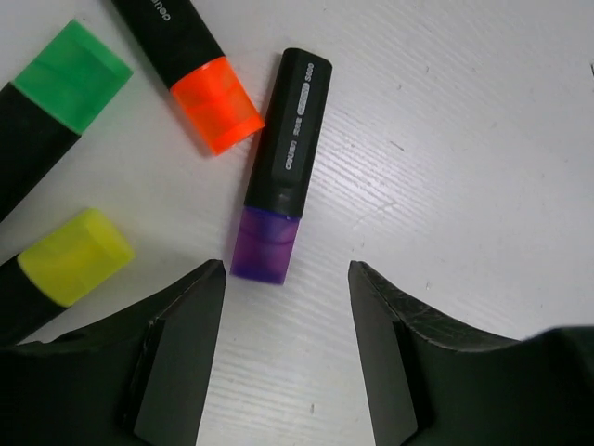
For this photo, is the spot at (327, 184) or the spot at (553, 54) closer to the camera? spot at (327, 184)
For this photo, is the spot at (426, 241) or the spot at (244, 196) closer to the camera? spot at (244, 196)
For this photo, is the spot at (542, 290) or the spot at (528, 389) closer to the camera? spot at (528, 389)
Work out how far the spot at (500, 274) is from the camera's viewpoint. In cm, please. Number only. 22.7
